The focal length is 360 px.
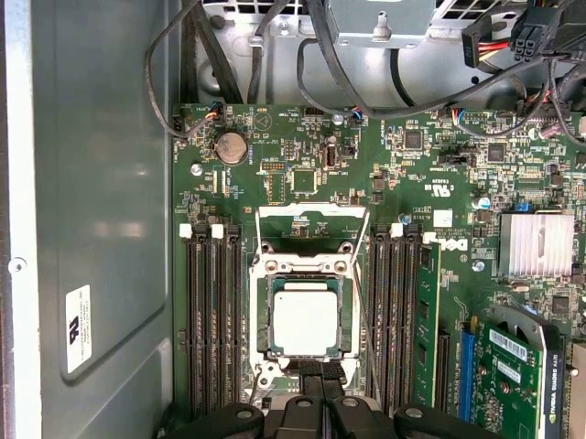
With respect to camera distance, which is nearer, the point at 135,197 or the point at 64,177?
the point at 64,177

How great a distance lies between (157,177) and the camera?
0.225m

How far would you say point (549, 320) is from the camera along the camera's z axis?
0.254 metres

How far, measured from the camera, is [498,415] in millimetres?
215

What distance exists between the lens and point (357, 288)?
0.243 m

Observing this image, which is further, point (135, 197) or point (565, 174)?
point (565, 174)

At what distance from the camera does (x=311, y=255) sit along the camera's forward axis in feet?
0.778

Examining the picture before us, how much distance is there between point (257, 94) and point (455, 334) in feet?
0.722

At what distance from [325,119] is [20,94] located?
17.9cm

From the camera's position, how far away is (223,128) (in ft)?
0.795

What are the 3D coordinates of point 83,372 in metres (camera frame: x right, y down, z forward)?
(-0.083, 0.059, 0.142)

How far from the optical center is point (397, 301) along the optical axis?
248 mm

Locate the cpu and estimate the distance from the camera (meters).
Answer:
(304, 318), 0.241 meters

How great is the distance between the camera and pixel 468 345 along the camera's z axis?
246 mm

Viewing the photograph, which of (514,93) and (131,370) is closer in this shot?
(131,370)

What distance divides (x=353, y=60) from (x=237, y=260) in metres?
0.161

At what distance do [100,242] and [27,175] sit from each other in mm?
62

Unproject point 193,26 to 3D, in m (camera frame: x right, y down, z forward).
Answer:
(-0.069, -0.137, 0.249)
